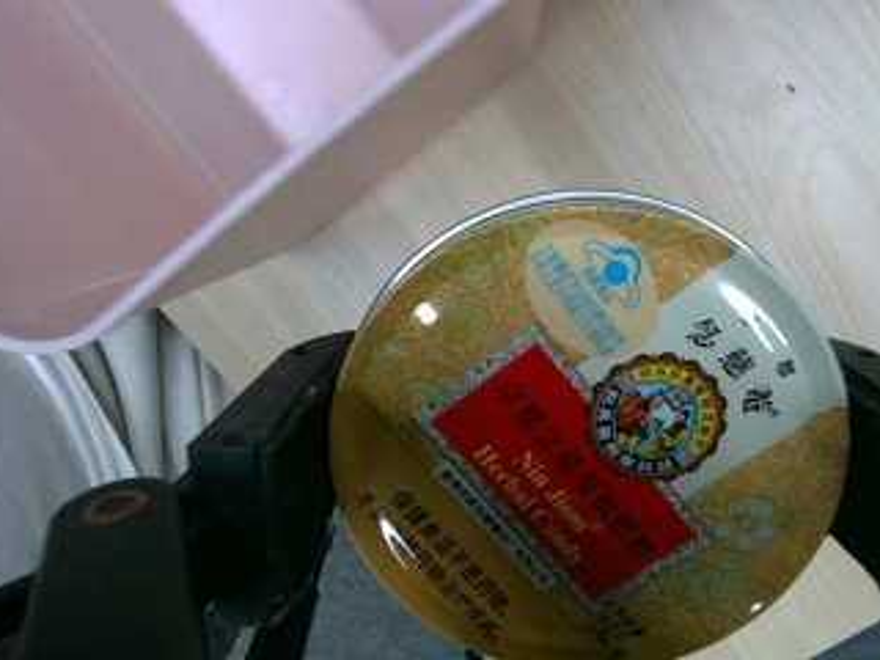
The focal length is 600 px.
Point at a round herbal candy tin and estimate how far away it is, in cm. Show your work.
Pixel: (589, 430)
Edges: (334, 424), (845, 424)
Size in pixels = 845 - 334 = 511 px
Real size ≈ 6.1 cm
Depth = focal length × real size / size in pixels = 600 × 6.1 / 511 = 7.2 cm
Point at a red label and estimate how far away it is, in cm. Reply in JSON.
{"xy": [606, 526], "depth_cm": 7.3}
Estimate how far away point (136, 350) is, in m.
0.32
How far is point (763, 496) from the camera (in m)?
0.07
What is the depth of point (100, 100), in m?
0.23
